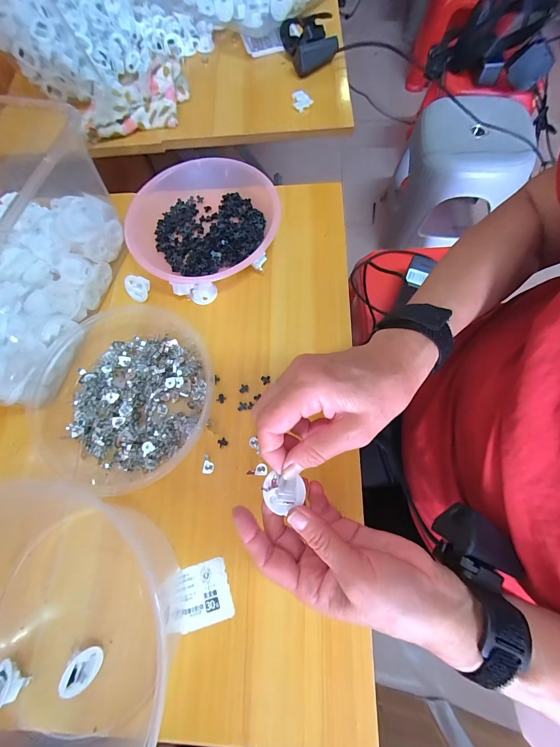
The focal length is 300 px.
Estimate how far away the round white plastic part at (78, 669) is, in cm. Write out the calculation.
Edges: (98, 646), (61, 698)
Physical size: about 5.4 cm
Apparent size = sqrt((98 - 61)^2 + (698 - 646)^2) = 64 px
Depth = focal length * physical size / apparent size = 300 * 5.4 / 64 = 25.3 cm
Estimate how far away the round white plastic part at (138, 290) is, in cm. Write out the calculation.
Edges: (137, 275), (137, 302)
Physical size: about 3.3 cm
Apparent size = 302 - 275 = 27 px
Depth = focal length * physical size / apparent size = 300 * 3.3 / 27 = 36.7 cm
